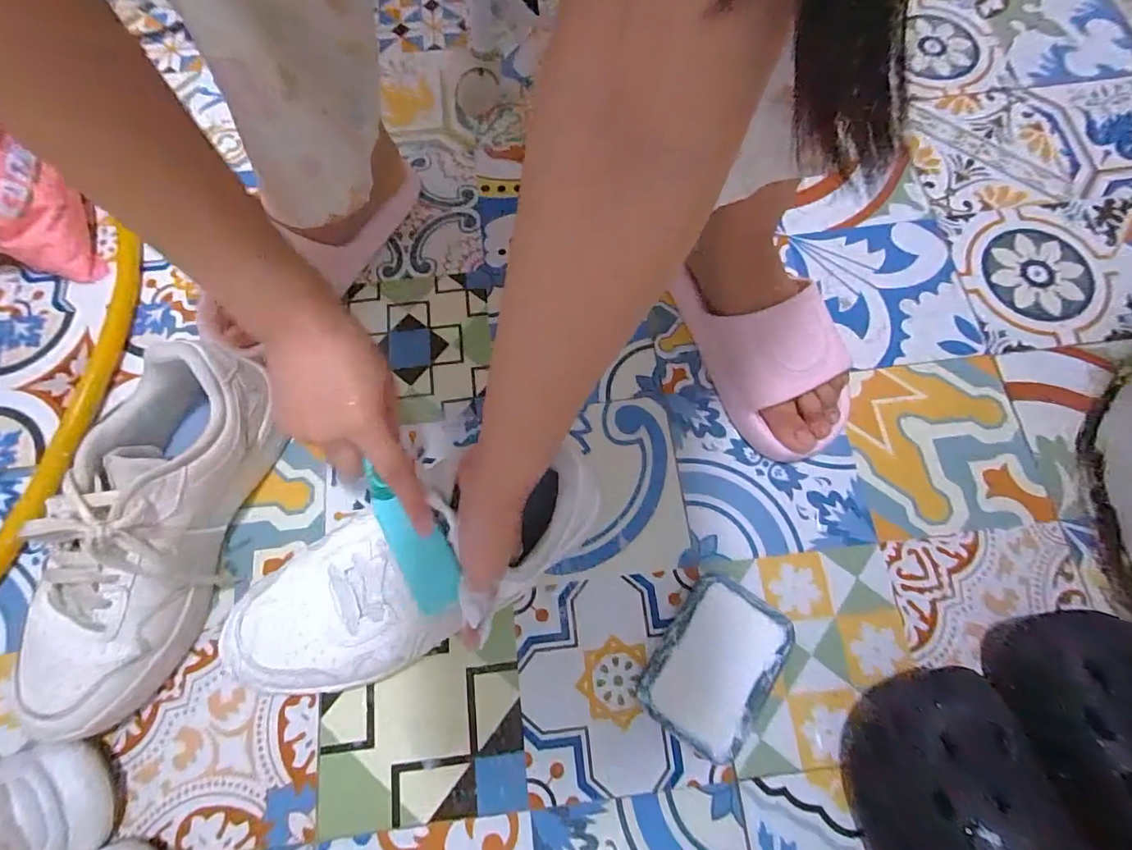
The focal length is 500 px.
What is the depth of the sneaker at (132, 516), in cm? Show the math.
Opposite edges: (218, 346), (41, 742)
Actual size across the line of sight ≈ 31.8 cm
Size in pixels = √((218 − 41)² + (742 − 346)²) = 434 px
Distance = focal length × actual size / size in pixels = 500 × 31.8 / 434 = 36.6 cm
